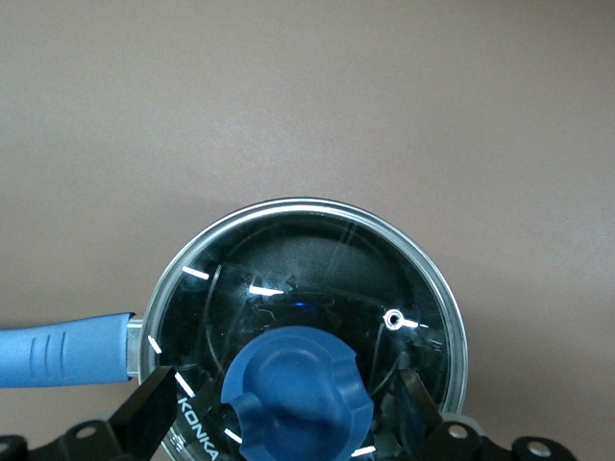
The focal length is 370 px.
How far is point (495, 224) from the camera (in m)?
0.28
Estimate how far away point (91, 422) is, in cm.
10.6
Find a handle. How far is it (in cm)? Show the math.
Pixel: (73, 352)
Endpoints: (64, 322), (68, 385)
Span in the image = sqrt((68 - 64)^2 + (385 - 322)^2) = 63 px
Real span: about 3.3 cm
Distance = focal length * real span / span in the image = 370 * 3.3 / 63 = 19.4 cm
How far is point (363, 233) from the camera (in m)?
0.18
